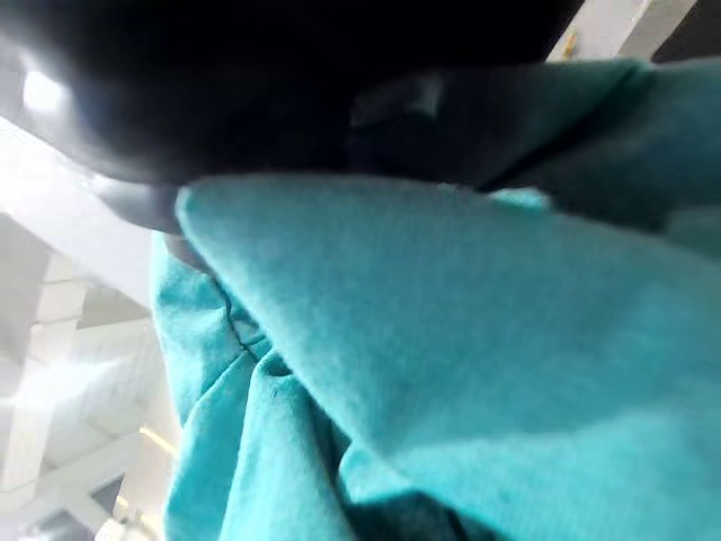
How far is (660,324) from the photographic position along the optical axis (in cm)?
4.1

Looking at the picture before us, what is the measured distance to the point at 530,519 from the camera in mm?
42

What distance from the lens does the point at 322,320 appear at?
0.164 ft

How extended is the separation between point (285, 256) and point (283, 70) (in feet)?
0.117

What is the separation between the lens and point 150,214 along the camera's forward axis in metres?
0.062

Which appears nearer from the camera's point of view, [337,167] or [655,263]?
[655,263]

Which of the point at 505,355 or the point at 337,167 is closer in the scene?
the point at 505,355

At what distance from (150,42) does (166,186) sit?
0.80 inches

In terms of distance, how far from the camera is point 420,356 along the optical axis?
4.6cm

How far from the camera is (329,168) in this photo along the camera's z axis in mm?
70

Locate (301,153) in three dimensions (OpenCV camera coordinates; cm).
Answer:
(-1.0, -2.5, 6.6)

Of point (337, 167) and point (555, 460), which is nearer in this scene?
point (555, 460)

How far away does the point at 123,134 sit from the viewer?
5.0 centimetres

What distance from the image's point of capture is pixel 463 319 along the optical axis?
1.90 inches

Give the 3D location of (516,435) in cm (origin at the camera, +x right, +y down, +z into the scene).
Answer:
(2.1, 1.9, 4.4)

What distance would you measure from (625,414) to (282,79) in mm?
72

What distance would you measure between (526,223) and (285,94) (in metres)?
0.048

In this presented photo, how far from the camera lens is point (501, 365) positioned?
0.045m

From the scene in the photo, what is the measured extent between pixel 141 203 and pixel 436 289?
0.175ft

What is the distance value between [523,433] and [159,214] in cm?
6.7

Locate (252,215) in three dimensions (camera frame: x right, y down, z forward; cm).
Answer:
(-1.5, -1.0, 5.2)
